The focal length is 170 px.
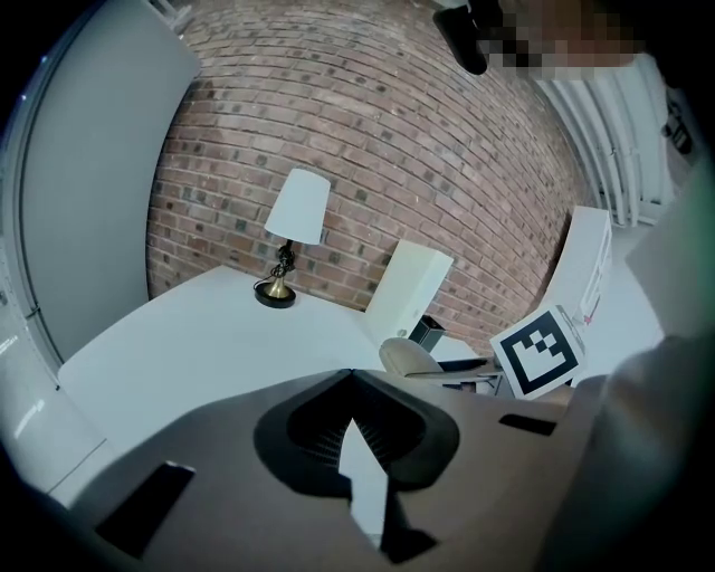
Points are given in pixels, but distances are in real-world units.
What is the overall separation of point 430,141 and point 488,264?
622mm

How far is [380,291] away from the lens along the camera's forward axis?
62.5 cm

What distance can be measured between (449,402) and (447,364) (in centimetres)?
20.6

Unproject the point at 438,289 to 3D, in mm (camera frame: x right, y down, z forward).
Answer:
(376, 22, 724)

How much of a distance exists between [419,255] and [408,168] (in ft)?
1.148

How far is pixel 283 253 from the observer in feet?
1.556

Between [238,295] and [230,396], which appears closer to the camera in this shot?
[230,396]

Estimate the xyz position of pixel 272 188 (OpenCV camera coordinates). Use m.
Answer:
(-0.288, -0.333, 0.497)

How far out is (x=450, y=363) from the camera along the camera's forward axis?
22.6 cm

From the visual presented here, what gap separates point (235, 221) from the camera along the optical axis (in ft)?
1.695

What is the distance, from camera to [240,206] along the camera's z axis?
501 mm

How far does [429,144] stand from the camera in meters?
0.496

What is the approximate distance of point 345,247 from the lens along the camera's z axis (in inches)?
23.86

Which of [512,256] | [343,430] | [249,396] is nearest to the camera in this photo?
[249,396]

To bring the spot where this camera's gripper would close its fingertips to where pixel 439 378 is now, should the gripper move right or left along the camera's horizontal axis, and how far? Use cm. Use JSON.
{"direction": "right", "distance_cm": 8.5}

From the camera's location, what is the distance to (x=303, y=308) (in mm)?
541

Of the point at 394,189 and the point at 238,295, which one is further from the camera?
the point at 394,189

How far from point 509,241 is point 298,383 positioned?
1.065m

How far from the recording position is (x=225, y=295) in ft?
1.373

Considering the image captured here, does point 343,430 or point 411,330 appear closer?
point 343,430

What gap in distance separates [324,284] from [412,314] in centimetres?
35.6

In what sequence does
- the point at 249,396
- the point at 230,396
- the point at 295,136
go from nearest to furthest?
1. the point at 249,396
2. the point at 230,396
3. the point at 295,136

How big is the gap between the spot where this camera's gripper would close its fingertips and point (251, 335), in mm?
345

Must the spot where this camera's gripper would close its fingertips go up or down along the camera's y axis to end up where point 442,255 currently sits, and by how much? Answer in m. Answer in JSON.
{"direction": "up", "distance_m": 0.127}

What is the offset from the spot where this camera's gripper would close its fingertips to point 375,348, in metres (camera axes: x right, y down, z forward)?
(0.053, 0.140, 0.387)

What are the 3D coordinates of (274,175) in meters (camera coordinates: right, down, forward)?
(-0.278, -0.372, 0.483)

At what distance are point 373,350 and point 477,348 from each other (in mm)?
896
